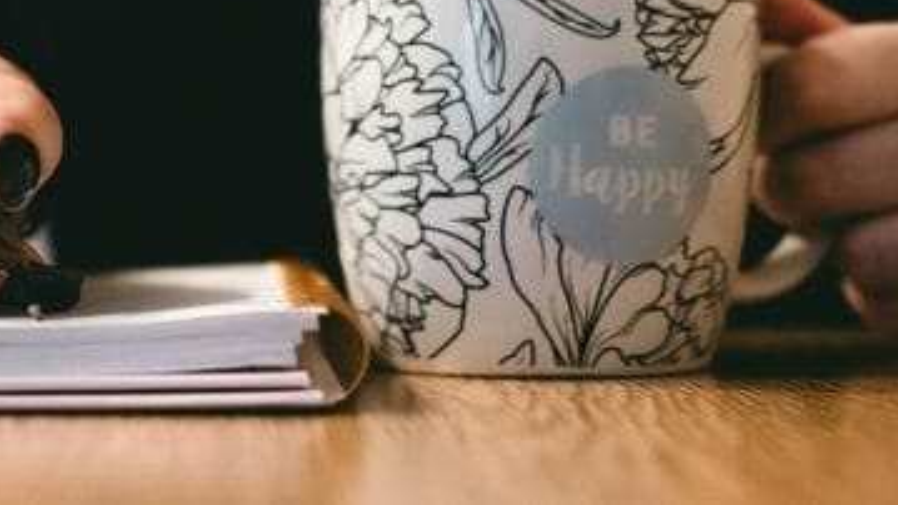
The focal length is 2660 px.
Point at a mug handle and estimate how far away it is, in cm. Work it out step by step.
Position in the image: (789, 246)
Opposite edges: (781, 293), (784, 46)
Size in the image = √((784 - 781)² + (293 - 46)²) = 247 px
Real size ≈ 5.6 cm
Depth = focal length × real size / size in the image = 2660 × 5.6 / 247 = 60.3 cm
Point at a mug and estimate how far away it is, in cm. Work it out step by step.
Position in the image: (546, 156)
Opposite edges: (321, 41), (796, 281)
Size in the image = √((796 - 321)² + (281 - 41)²) = 532 px
Real size ≈ 10.7 cm
Depth = focal length × real size / size in the image = 2660 × 10.7 / 532 = 53.5 cm
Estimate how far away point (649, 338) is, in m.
0.544
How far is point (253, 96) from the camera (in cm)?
79.7
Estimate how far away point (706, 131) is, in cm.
53.5
